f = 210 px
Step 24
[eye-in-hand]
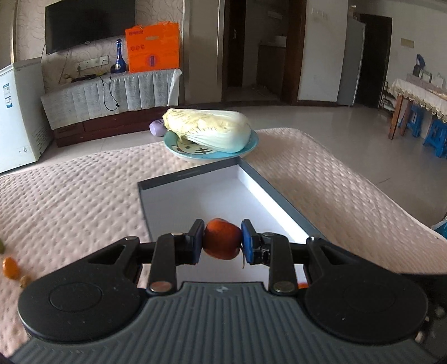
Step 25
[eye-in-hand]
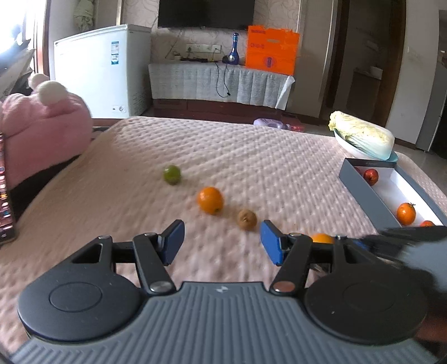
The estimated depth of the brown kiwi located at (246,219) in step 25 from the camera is nine inches.
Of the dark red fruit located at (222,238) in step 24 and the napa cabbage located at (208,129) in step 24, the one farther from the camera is the napa cabbage.
